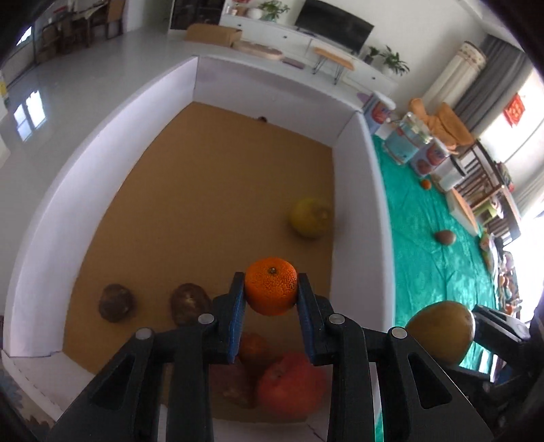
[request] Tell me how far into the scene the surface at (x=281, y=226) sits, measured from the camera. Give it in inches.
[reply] 10.1 in
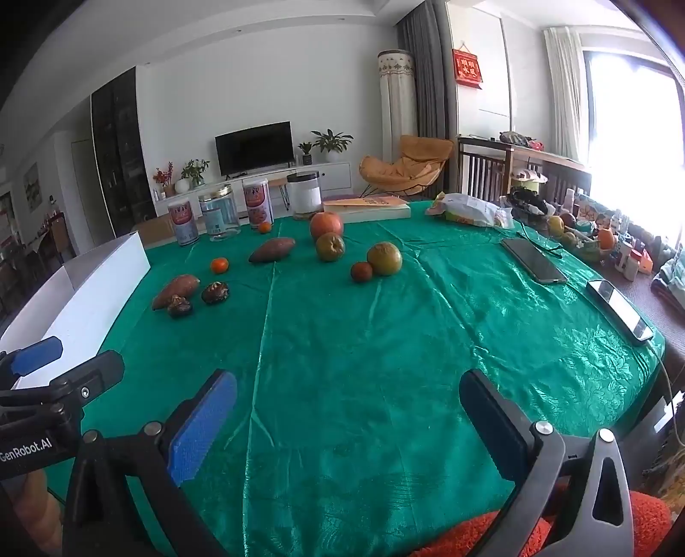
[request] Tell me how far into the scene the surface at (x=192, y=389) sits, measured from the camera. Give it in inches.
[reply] 9.2 in
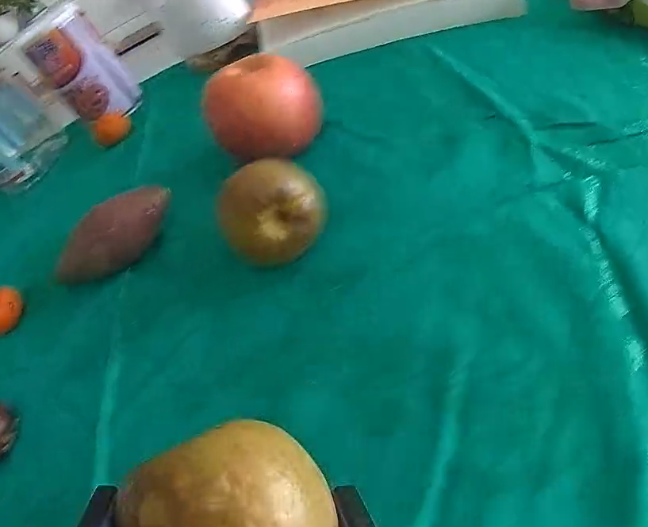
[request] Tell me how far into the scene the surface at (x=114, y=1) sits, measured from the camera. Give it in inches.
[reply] 86.8 in
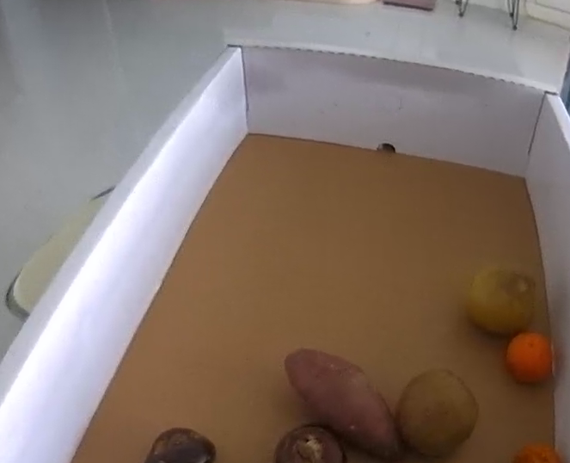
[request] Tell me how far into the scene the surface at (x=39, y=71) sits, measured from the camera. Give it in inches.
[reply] 81.7 in
